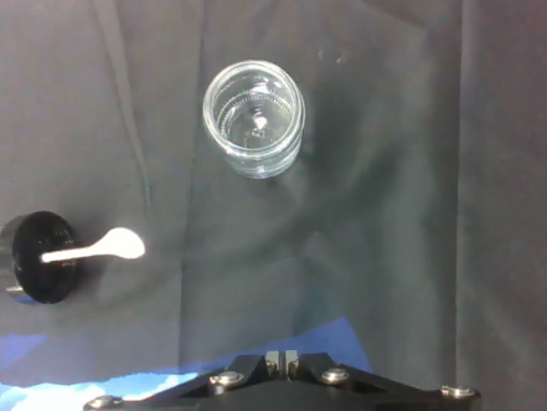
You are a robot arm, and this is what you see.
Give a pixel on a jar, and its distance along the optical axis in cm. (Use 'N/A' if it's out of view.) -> (252,118), 41.3 centimetres
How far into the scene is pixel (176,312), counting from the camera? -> 42.6 centimetres
